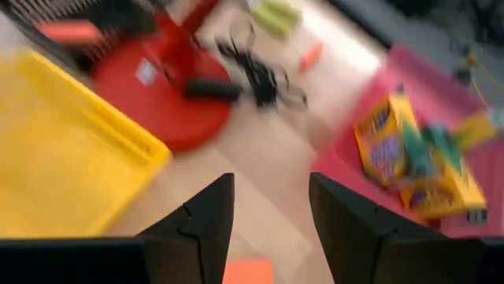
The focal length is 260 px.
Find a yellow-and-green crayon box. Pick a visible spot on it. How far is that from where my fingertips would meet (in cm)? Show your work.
Where the fingertips would meet: pixel (275, 184), depth ≈ 10.9 cm
Yellow-and-green crayon box: pixel (379, 128), depth ≈ 28.5 cm
Ahead = object depth - fingertip depth = 28.5 - 10.9 = 17.6 cm
Right of the fingertips ≈ 13.3 cm
Down from the fingertips ≈ -3.1 cm
Total distance = sqrt(ahead^2 + right^2 + down^2) = sqrt(17.6^2 + 13.3^2 + (-3.1)^2) = 22.3 cm
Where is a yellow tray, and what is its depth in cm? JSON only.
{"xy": [83, 158], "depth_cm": 23.5}
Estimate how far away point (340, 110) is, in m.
0.362
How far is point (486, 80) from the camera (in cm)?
230.1
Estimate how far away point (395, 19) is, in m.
2.355
